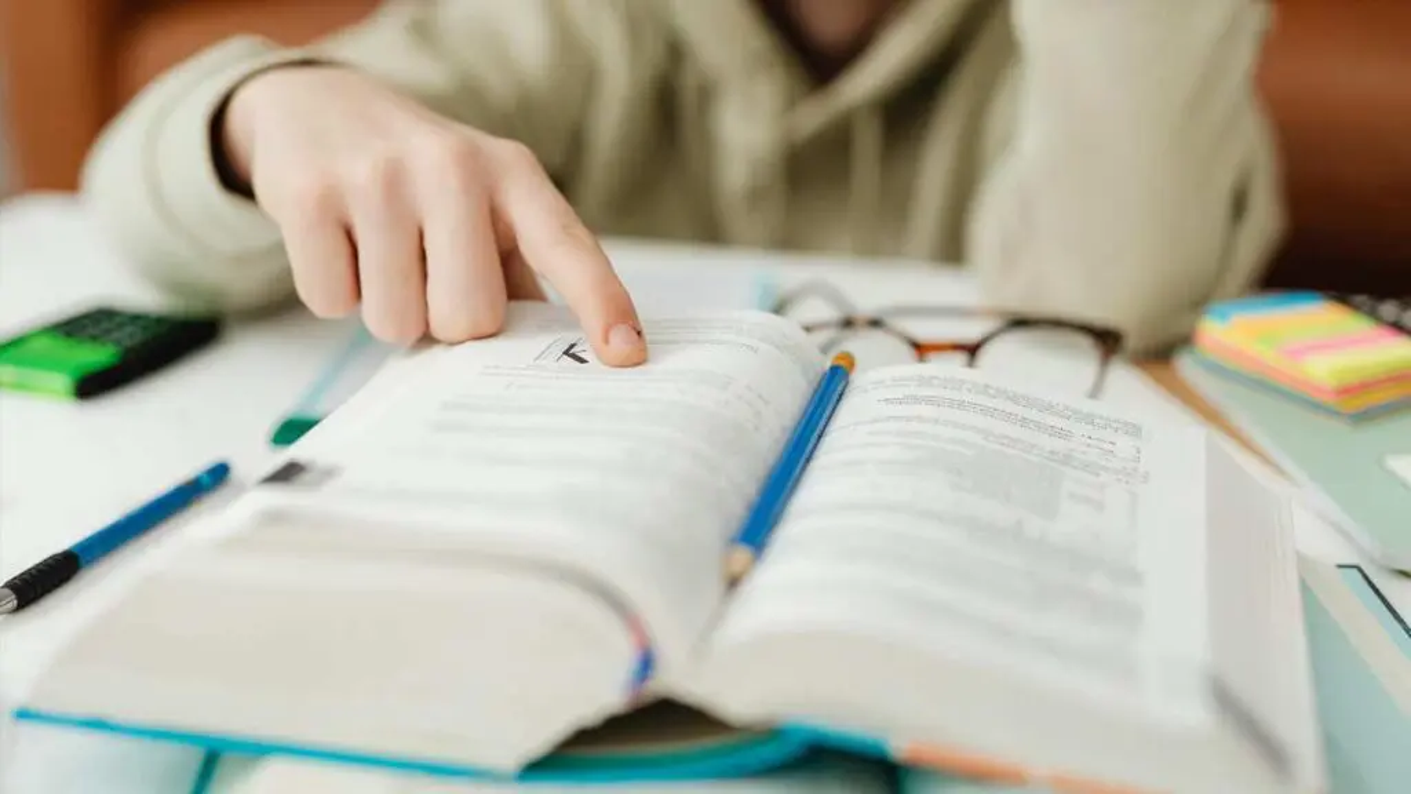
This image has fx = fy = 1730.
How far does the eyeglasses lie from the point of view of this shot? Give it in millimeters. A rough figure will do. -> 707 mm from the camera.
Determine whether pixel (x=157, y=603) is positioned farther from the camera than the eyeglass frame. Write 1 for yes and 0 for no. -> 0
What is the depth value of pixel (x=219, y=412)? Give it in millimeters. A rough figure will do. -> Approximately 615 mm.
